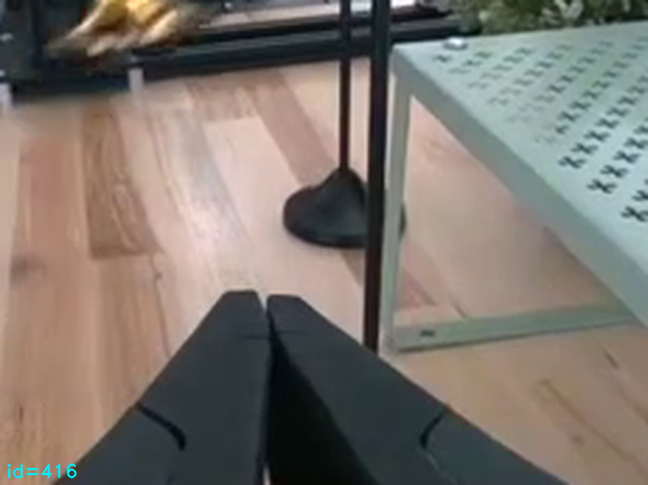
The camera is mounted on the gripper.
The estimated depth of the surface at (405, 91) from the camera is 35.2 centimeters.
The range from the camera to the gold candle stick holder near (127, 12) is 32.5 centimeters.
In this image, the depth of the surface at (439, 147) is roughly 60.6 centimeters.
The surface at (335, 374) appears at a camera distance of 8.5 centimeters.
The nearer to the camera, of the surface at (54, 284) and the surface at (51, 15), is the surface at (54, 284).
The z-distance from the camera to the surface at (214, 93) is 70.4 centimeters.
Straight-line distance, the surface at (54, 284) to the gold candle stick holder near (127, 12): 18.3 centimeters.
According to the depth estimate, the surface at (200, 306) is 44.1 centimeters from the camera.
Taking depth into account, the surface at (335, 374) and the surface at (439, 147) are 53.2 centimeters apart.
